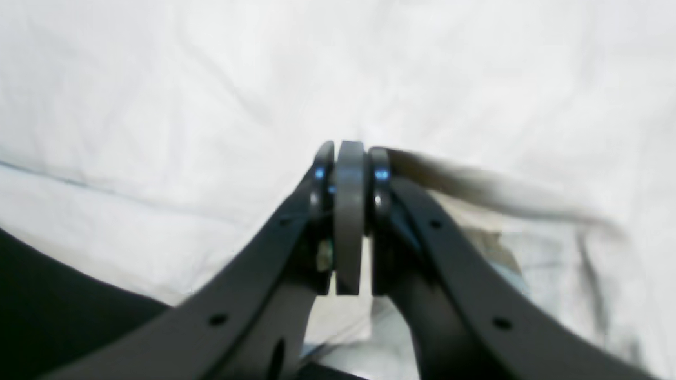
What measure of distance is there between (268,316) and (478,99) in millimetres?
151

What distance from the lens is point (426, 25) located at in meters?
0.178

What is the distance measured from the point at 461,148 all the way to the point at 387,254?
10.1 cm

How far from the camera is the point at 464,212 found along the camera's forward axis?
176mm

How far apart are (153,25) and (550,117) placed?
0.241 m

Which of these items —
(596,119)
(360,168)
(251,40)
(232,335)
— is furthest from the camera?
(251,40)

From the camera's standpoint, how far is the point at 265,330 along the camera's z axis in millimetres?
63

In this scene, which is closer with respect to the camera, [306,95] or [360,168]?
[360,168]

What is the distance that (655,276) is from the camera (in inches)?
5.86

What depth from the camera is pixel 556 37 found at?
159 millimetres

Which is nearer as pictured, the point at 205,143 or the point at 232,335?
the point at 232,335

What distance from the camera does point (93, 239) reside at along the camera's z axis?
0.260m

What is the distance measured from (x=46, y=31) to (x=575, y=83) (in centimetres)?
34.4

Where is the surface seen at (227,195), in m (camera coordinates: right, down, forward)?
(-0.068, 0.004, 0.224)

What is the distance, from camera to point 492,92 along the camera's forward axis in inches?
6.64

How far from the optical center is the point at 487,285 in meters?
0.064

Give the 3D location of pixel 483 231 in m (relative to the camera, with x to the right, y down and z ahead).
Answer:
(0.073, 0.021, 0.173)

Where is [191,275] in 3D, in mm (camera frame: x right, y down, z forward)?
(-95, 56, 235)

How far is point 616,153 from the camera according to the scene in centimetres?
15.3

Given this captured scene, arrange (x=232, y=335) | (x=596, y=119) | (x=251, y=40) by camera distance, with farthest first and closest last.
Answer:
(x=251, y=40) → (x=596, y=119) → (x=232, y=335)

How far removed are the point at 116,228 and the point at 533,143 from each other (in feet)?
0.876

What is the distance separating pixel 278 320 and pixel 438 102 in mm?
143
